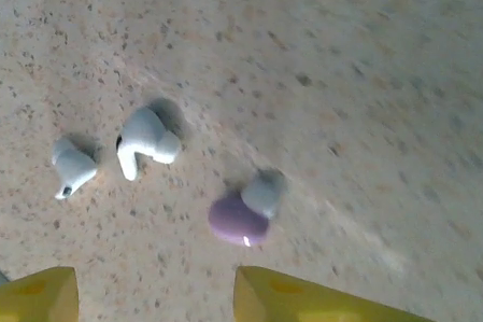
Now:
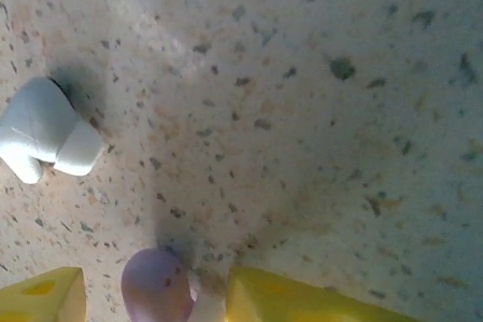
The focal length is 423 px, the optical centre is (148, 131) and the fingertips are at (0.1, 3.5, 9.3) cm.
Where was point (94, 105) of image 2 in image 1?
[173, 122]
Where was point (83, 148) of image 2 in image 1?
[170, 143]
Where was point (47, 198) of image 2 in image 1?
[140, 192]
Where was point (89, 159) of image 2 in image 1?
[173, 151]
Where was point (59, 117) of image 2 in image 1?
[155, 128]
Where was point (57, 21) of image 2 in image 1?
[151, 76]
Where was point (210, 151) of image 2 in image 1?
[243, 137]
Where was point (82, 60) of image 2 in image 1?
[165, 96]
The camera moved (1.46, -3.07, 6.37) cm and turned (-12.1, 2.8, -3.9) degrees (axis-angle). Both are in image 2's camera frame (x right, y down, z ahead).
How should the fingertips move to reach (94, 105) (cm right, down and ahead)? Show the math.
In image 1: (173, 122)
Lens distortion: small
Without the rotation = (173, 122) rotated by (12.1, -2.8, 3.9) degrees = (156, 32)
Disparity in y = 32 - 105 = -73 px
Pixels from centre = 32 - 131 = -99 px
Depth = (focal length * move down - pixels from centre * move ahead) / disparity = (423 * (-3.07) - (-99) * 6.37) / (-73) = (-1298.61 - (-630.63)) / (-73) = -667.98 / (-73) = 9.2 cm
Right of the camera = (x - centre x) * depth / focal length = (94 - 148) * 9.2 / 423 = -1.2 cm
Down from the camera = (y - centre y) * depth / focal length = (105 - 131) * 9.2 / 423 = -0.6 cm
Offset = (right, down, depth) - fingertips = (-1.2, -0.6, 9.2) - (0.1, 3.5, 9.3) = (-1.3, -4.1, -0.1) cm
Between the fingers? no
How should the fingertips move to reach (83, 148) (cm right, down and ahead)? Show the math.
In image 1: (170, 143)
Lens distortion: small
Without the rotation = (170, 143) rotated by (12.1, -2.8, 3.9) degrees = (152, 54)
Disparity in y = 54 - 148 = -94 px
Pixels from centre = 54 - 131 = -77 px
Depth = (focal length * move down - pixels from centre * move ahead) / disparity = (423 * (-3.07) - (-77) * 6.37) / (-94) = (-1298.61 - (-490.49)) / (-94) = -808.12 / (-94) = 8.6 cm
Right of the camera = (x - centre x) * depth / focal length = (83 - 148) * 8.6 / 423 = -1.3 cm
Down from the camera = (y - centre y) * depth / focal length = (148 - 131) * 8.6 / 423 = 0.3 cm
Offset = (right, down, depth) - fingertips = (-1.3, 0.3, 8.6) - (0.1, 3.5, 9.3) = (-1.4, -3.2, -0.7) cm
Between the fingers? no
